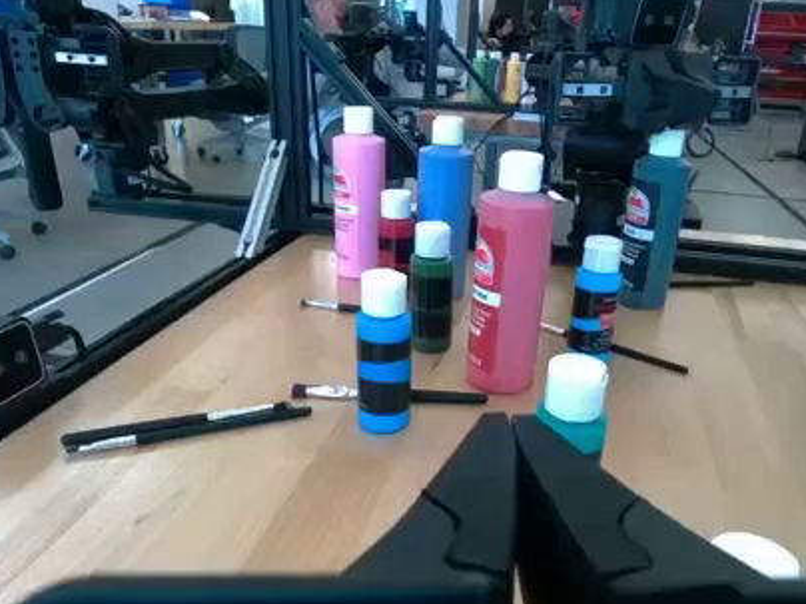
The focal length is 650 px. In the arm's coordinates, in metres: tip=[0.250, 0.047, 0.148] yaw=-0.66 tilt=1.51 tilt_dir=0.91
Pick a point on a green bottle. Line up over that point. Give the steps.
Green bottle: at (431, 238)
Spot straight below the gripper: below the picture
Gap right in the picture ≈ -0.024 m
Gap up in the picture ≈ 0.377 m
Picture right, in the arm's axes = (cos(yaw), sin(yaw)) = (cos(-0.66), sin(-0.66)) = (0.790, -0.613)
Picture up, in the arm's axes = (-sin(yaw), cos(yaw)) = (0.613, 0.790)
Move = gap right × picture right + gap up × picture up = -0.024 × (0.790, -0.613) + 0.377 × (0.613, 0.790) = (0.212, 0.313) m
Target = tip + move = (0.250, 0.047) + (0.212, 0.313) = (0.462, 0.360) m
Distance to move = √(0.212² + 0.313²) = 0.378 m
Lined up already (within 0.02 m)? 0.378 ≥ 0.02, so no
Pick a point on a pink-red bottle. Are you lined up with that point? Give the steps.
Pink-red bottle: at (517, 210)
Spot straight below the gripper: below the picture
Gap right in the picture ≈ 0.030 m
Gap up in the picture ≈ 0.304 m
Picture right, in the arm's axes = (cos(yaw), sin(yaw)) = (cos(-0.66), sin(-0.66)) = (0.790, -0.613)
Picture up, in the arm's axes = (-sin(yaw), cos(yaw)) = (0.613, 0.790)
Move = gap right × picture right + gap up × picture up = 0.030 × (0.790, -0.613) + 0.304 × (0.613, 0.790) = (0.210, 0.222) m
Target = tip + move = (0.250, 0.047) + (0.210, 0.222) = (0.460, 0.269) m
Distance to move = √(0.210² + 0.222²) = 0.306 m
Lined up (within 0.02 m)? 0.306 ≥ 0.02, so no
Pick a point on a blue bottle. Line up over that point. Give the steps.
Blue bottle: at (384, 319)
Spot straight below the gripper: below the picture
Gap right in the picture ≈ -0.048 m
Gap up in the picture ≈ 0.259 m
Picture right, in the arm's axes = (cos(yaw), sin(yaw)) = (cos(-0.66), sin(-0.66)) = (0.790, -0.613)
Picture up, in the arm's axes = (-sin(yaw), cos(yaw)) = (0.613, 0.790)
Move = gap right × picture right + gap up × picture up = -0.048 × (0.790, -0.613) + 0.259 × (0.613, 0.790) = (0.121, 0.234) m
Target = tip + move = (0.250, 0.047) + (0.121, 0.234) = (0.371, 0.281) m
Distance to move = √(0.121² + 0.234²) = 0.263 m
Lined up already (within 0.02 m)? 0.263 ≥ 0.02, so no
